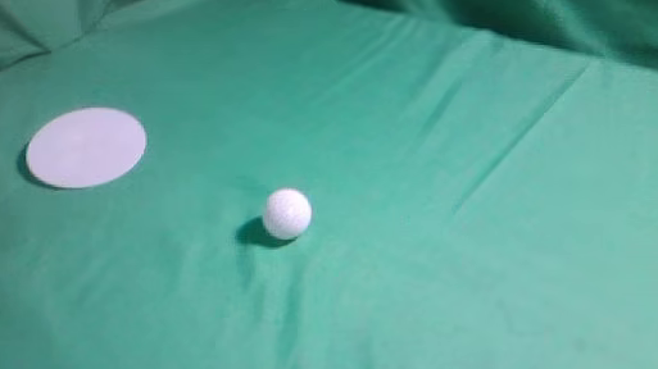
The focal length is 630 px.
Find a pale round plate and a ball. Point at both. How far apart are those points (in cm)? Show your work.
Pale round plate: at (85, 149), depth ≈ 65.4 cm
Ball: at (287, 214), depth ≈ 50.5 cm
Offset across the image ≈ 22.8 cm
Depth offset = 65.4 - 50.5 = 14.9 cm
Straight-line distance = √(offset across the image² + depth offset²) = √(22.8² + 14.9²) = 27.2 cm
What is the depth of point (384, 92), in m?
0.678
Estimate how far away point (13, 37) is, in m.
0.809
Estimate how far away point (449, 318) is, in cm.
45.5
